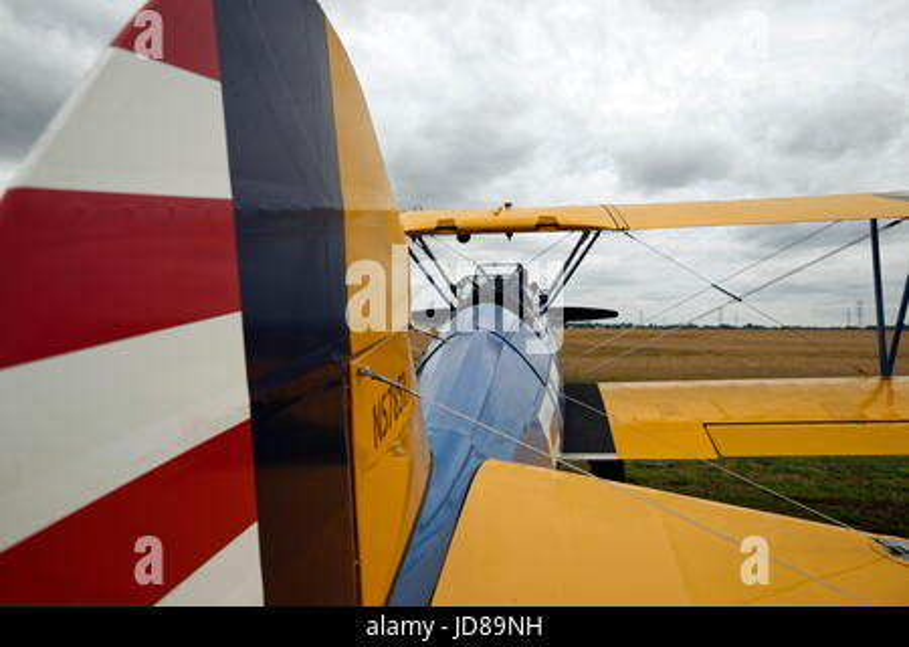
i need the depth for the fuselage @ (483, 405)
(in cm) A rough figure will do. Number only. Answer: 248
How far does pixel (25, 243) lie from the point of view of this shot (cm)? A rough figure will do. Number only. Answer: 58
Looking at this photo, what's the depth of pixel (570, 516) (cm)? A rough figure will do. Number only. Answer: 145
